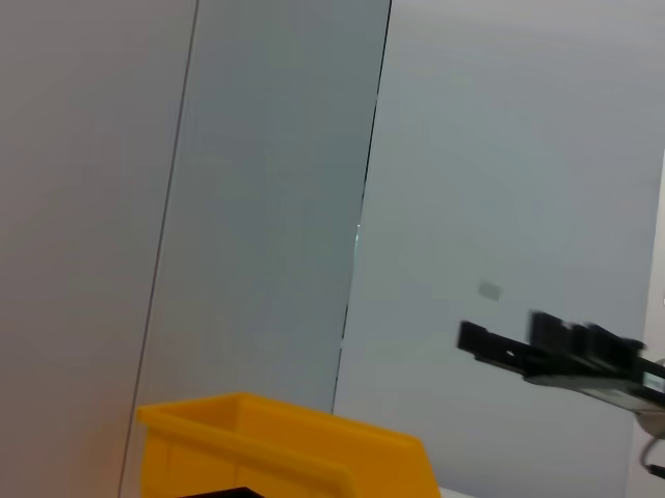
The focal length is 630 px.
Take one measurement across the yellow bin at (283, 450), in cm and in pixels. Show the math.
Actual size ≈ 21.9 cm
Edges: (145, 445), (422, 445)
Size in the image = 422 - 145 = 277 px
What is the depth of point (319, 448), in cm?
55.5
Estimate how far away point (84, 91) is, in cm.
48.9
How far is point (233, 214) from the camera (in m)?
0.667
